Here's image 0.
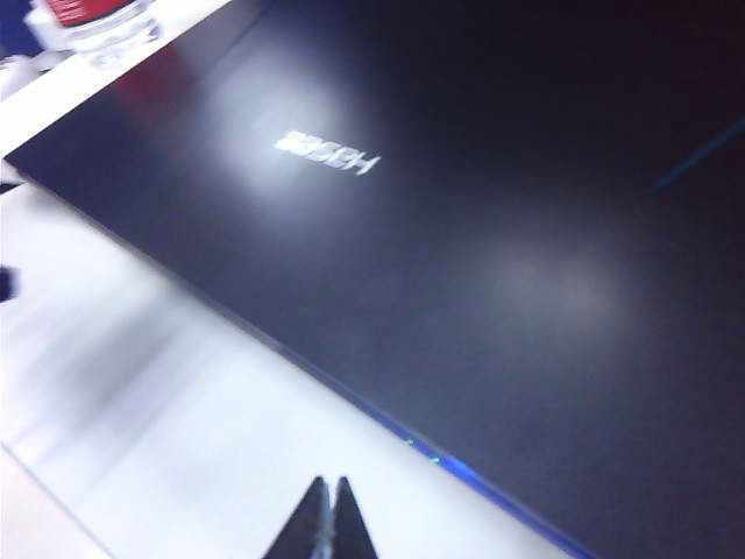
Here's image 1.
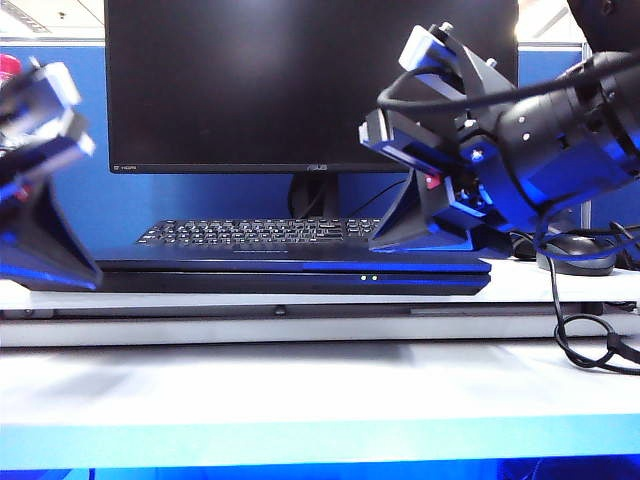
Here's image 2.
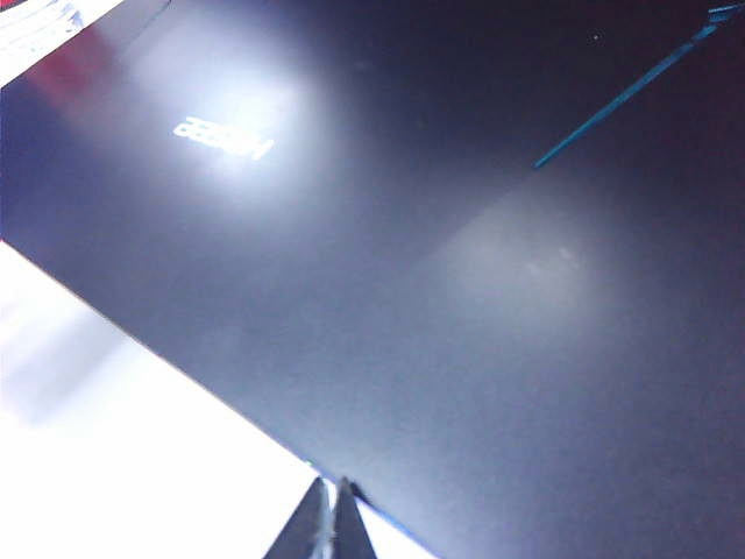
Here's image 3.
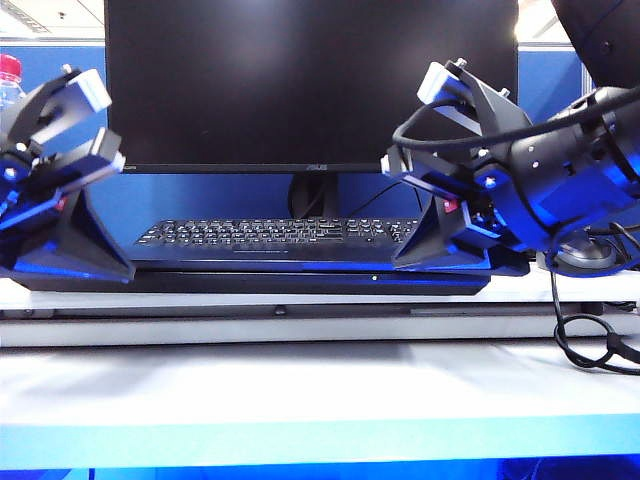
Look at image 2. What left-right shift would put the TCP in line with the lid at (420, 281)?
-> 0.018 metres to the right
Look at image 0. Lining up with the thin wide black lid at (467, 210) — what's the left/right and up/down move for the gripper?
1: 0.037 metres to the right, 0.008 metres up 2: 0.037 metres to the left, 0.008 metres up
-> 1
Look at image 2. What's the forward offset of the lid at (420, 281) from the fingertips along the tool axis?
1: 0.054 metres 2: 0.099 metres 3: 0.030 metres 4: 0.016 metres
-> 1
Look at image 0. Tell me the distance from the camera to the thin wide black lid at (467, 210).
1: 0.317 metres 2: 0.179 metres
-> 2
